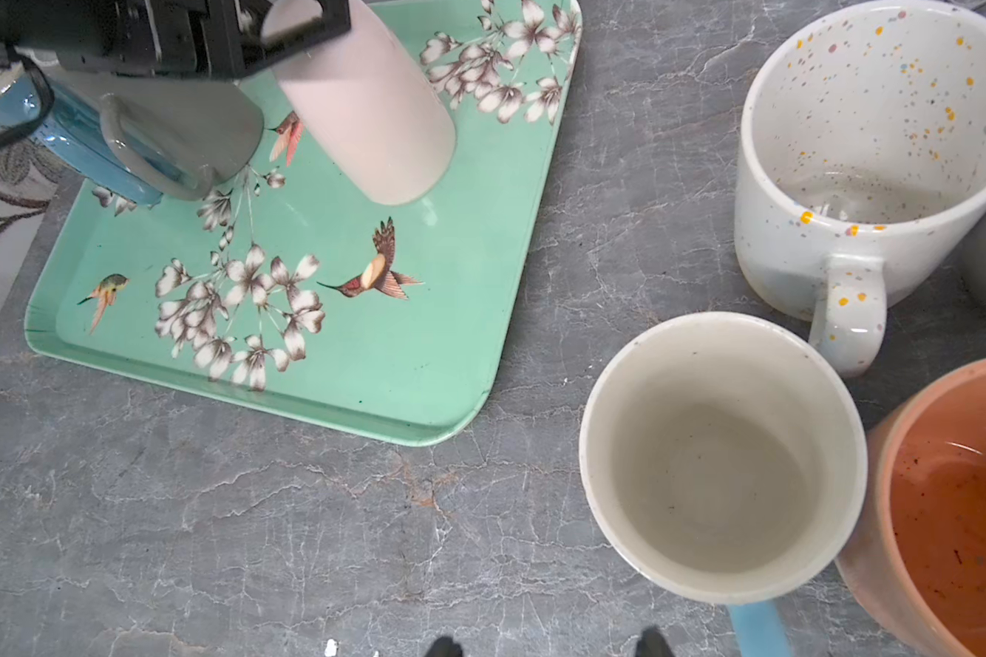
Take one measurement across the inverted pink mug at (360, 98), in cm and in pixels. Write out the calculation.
Actual span ≈ 7.2 cm
Edge pixels: (314, 137), (411, 57)
Span in pixels = √((411 − 314)² + (137 − 57)²) = 126 px
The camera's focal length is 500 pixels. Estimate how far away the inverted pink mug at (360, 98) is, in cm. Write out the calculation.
Distance = focal length × actual span ÷ span in pixels = 500 × 7.2 ÷ 126 = 28.6 cm
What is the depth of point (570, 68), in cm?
31.6
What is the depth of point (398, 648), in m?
0.272
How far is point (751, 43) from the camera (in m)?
0.306
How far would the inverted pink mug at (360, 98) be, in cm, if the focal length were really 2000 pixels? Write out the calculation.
Distance = focal length × actual span ÷ span in pixels = 2000 × 7.2 ÷ 126 = 114.3 cm
